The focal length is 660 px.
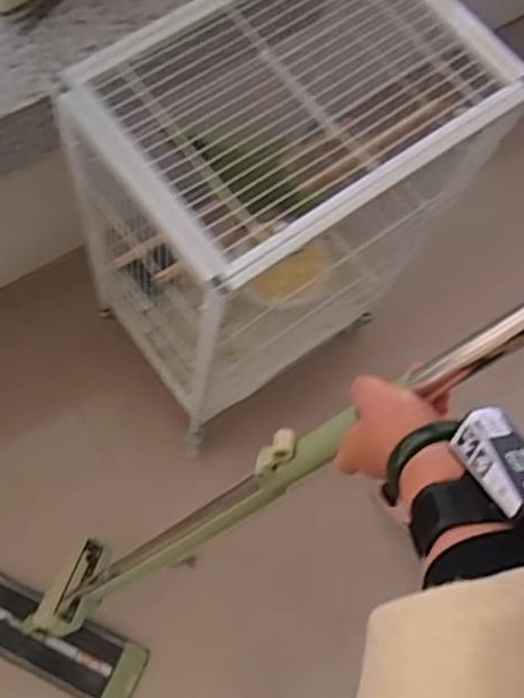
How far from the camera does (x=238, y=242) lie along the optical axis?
672 mm

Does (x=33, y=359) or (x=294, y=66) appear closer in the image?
(x=294, y=66)

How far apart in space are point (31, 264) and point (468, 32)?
0.94m

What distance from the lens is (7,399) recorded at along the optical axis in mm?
1546

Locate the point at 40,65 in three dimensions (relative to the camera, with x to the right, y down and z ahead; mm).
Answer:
(-276, -348, 802)

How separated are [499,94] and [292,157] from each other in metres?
0.24

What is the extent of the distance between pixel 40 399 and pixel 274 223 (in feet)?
3.53

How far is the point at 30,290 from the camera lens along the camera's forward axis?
1418 mm

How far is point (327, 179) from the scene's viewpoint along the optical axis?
71.7 cm

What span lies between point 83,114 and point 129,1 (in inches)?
10.89

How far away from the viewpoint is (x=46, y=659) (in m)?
1.09

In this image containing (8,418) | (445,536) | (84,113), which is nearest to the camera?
(445,536)

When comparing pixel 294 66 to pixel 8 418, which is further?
pixel 8 418

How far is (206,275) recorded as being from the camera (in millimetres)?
656

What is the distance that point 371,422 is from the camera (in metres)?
0.50

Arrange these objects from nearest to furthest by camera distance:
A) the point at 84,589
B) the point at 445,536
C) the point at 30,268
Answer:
the point at 445,536 < the point at 84,589 < the point at 30,268

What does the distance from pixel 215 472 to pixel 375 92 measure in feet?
3.74

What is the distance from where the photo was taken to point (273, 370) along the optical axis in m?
1.25

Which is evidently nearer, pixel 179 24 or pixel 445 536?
pixel 445 536

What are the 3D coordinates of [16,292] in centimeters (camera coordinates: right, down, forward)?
(-54.9, -12.4, 141.2)

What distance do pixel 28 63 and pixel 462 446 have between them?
701mm

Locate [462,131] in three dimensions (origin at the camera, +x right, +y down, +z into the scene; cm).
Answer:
(20.7, -22.9, 75.2)

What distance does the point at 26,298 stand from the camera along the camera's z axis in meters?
1.43
